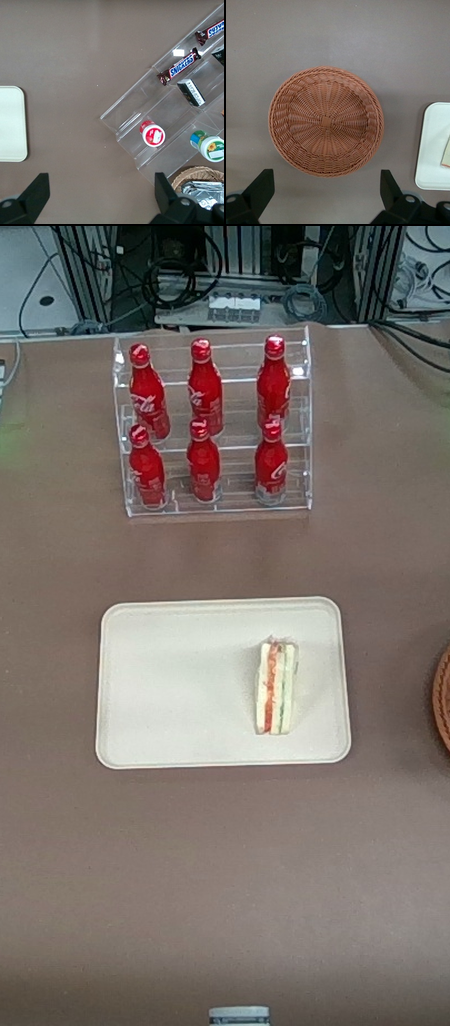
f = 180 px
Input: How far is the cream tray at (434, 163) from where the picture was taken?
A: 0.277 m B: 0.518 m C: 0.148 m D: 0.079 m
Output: B
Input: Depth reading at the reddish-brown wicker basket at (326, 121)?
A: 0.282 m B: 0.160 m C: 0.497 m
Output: C
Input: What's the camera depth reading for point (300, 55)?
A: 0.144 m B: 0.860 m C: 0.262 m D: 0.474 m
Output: D
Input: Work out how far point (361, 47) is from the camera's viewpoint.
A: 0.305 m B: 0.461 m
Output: B
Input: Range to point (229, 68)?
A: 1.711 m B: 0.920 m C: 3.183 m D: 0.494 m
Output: D
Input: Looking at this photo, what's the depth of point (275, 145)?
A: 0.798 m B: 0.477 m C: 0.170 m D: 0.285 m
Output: B
